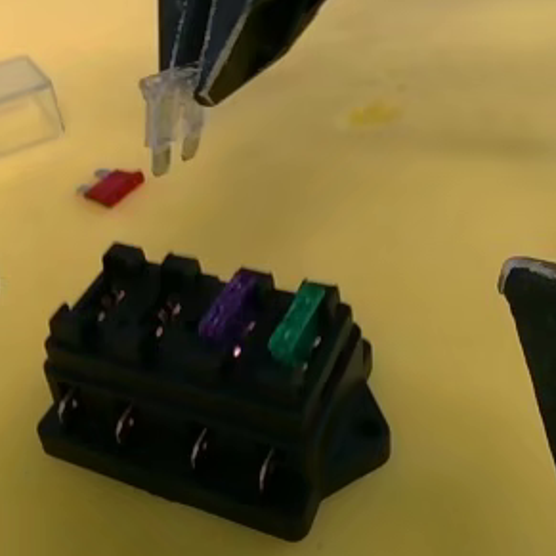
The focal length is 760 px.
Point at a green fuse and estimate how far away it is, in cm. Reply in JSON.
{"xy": [300, 323], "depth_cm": 14.9}
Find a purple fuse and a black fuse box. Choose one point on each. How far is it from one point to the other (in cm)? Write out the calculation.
Purple fuse: pixel (232, 308), depth ~ 15.5 cm
Black fuse box: pixel (209, 394), depth ~ 14.8 cm
Offset across the image ~ 1.7 cm
Depth offset = 15.5 - 14.8 = 0.7 cm
Straight-line distance = sqrt(offset across the image**2 + depth offset**2) = sqrt(1.7**2 + 0.7**2) = 1.8 cm
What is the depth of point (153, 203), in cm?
25.5
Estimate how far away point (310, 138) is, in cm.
27.1
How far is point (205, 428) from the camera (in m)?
0.155
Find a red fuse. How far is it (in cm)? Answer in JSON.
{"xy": [115, 186], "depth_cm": 26.1}
